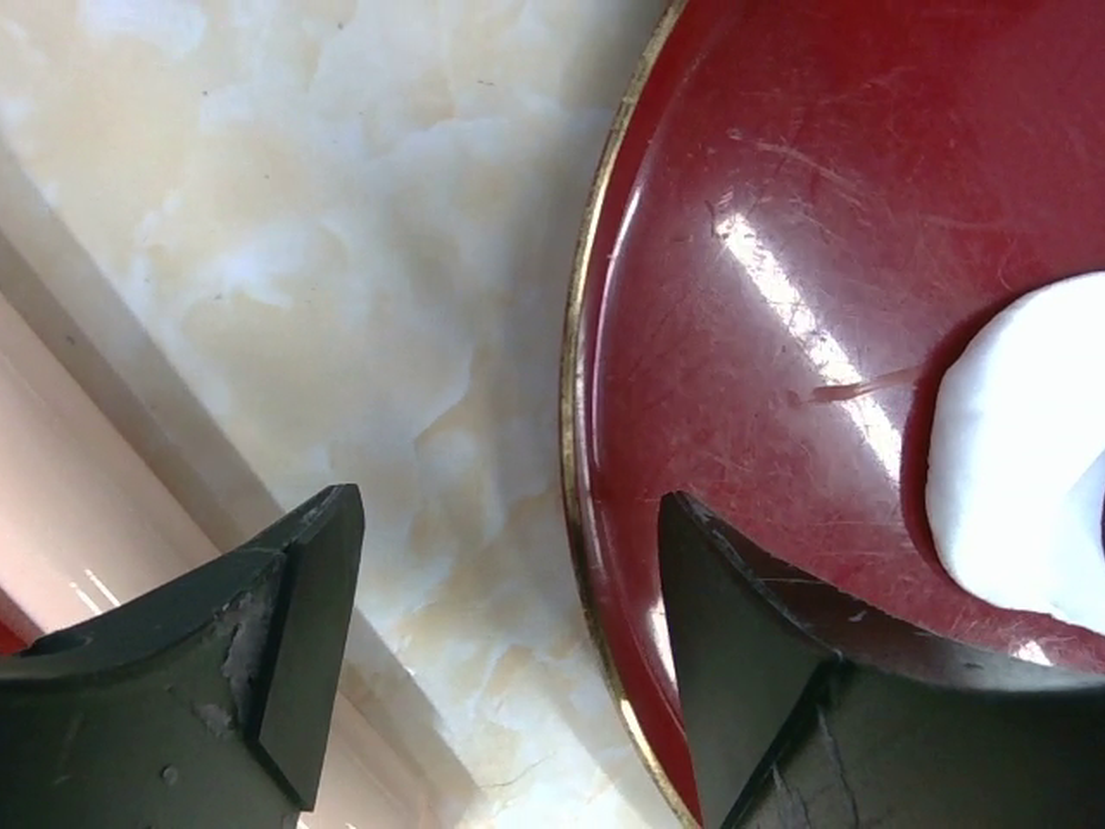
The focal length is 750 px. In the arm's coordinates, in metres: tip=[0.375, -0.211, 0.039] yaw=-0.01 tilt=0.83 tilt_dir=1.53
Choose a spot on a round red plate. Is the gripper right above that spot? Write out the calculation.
Round red plate: at (895, 159)
Spot straight below the gripper: (499, 495)
Offset right in the picture ≈ 0.088 m
Offset up in the picture ≈ 0.075 m
Picture right, in the arm's axes = (cos(yaw), sin(yaw)) = (cos(-0.01), sin(-0.01)) = (1.000, -0.010)
Picture up, in the arm's axes = (-sin(yaw), cos(yaw)) = (0.010, 1.000)
Move = offset right · picture right + offset up · picture up = 0.088 · (1.000, -0.010) + 0.075 · (0.010, 1.000) = (0.089, 0.074) m
Goal = tip + move = (0.375, -0.211) + (0.089, 0.074) = (0.464, -0.137) m
Length of the move = √(0.089² + 0.074²) = 0.116 m
Lined up (within 0.02 m)? 0.116 ≥ 0.02, so no
